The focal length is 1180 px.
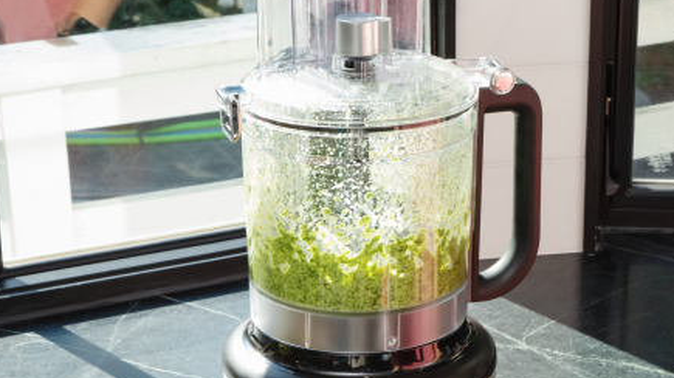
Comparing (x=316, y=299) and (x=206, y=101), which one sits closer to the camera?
(x=316, y=299)

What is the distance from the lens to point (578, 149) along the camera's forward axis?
5.82 ft

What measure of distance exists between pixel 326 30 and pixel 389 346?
0.89ft

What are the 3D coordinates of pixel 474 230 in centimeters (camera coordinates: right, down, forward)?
(12, 4, 105)

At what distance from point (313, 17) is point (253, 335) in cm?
28

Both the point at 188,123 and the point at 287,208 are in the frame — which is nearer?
the point at 287,208

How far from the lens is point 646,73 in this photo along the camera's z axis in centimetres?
185

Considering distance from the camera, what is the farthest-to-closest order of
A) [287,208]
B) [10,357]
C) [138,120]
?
[138,120]
[10,357]
[287,208]

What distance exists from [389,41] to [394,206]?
14 centimetres

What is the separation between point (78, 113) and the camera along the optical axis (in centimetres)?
173

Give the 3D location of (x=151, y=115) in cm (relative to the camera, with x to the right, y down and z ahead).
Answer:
(-27, -11, 177)

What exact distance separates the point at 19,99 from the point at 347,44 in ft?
2.82

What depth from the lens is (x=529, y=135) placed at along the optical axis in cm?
102

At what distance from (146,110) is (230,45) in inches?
6.2

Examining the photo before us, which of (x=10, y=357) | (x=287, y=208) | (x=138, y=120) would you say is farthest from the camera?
(x=138, y=120)

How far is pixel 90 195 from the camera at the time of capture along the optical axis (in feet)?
5.76

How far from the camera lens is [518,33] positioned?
172 cm

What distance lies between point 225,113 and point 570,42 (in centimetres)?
87

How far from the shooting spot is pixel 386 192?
0.96m

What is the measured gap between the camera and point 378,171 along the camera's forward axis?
0.95 m

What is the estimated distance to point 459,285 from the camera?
1.03 meters

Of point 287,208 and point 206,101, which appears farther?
point 206,101

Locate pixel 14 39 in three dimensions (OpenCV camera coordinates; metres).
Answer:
(-0.44, -0.20, 1.64)
